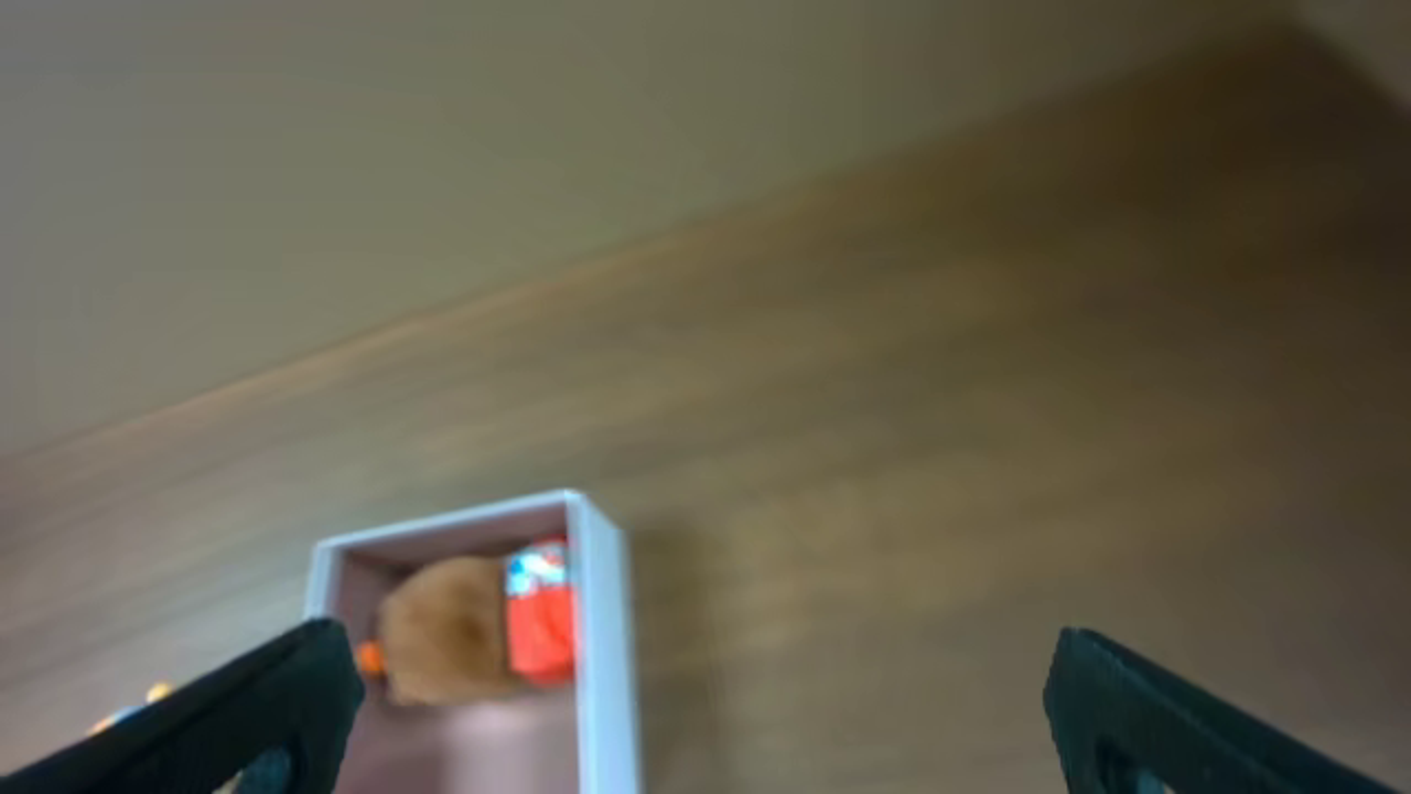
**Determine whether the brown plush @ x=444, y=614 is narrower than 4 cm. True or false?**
False

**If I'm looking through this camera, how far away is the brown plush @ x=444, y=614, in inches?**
17.9 in

